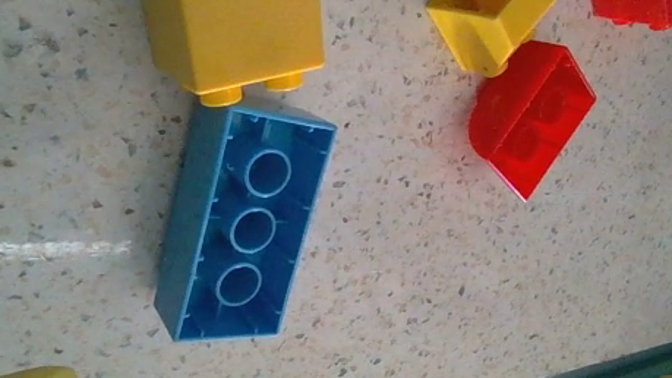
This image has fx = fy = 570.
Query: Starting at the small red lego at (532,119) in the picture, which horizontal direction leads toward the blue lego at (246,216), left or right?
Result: Left.
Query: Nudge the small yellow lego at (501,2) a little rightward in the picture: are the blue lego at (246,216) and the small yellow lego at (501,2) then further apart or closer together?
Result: Further apart.
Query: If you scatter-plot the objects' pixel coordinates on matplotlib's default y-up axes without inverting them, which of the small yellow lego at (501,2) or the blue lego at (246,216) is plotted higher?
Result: The blue lego.
